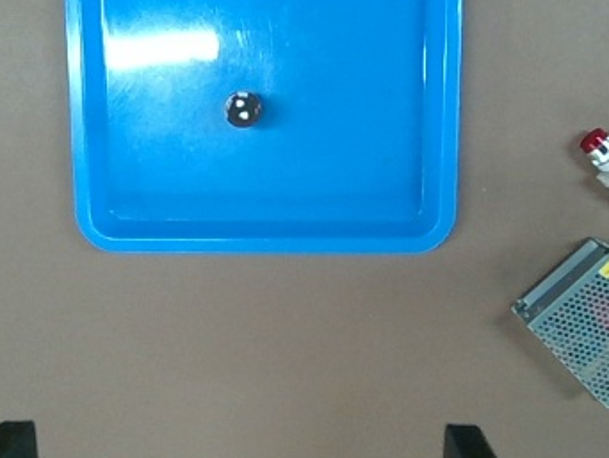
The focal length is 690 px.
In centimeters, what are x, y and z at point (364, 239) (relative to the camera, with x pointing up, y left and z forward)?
(-0.9, -5.2, 60.8)

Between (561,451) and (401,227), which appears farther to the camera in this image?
(561,451)

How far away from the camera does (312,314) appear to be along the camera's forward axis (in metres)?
0.648

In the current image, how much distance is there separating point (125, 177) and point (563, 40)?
0.408 meters

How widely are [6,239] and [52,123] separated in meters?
0.118

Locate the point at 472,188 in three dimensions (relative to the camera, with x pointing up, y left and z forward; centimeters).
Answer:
(3.7, -15.2, 62.8)

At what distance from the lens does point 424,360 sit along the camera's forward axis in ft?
2.158

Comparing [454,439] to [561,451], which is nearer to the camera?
[454,439]

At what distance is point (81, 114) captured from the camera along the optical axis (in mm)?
587

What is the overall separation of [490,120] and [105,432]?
466mm

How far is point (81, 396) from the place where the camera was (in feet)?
2.173

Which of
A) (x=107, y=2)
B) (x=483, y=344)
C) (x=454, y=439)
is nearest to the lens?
(x=454, y=439)

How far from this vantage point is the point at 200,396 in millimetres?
663

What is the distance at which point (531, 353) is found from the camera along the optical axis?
65.7 cm

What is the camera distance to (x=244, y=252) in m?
0.611

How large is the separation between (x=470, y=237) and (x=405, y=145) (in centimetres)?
10.5

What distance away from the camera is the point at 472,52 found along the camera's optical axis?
60.5 cm

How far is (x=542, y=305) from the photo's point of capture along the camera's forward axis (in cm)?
61.5

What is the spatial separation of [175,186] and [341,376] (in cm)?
23.7

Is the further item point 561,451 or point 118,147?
point 561,451

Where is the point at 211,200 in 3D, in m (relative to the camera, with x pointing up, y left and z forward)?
(0.026, 0.085, 0.628)

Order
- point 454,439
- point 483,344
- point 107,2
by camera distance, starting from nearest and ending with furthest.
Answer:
point 454,439 → point 107,2 → point 483,344

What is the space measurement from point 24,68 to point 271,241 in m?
0.270
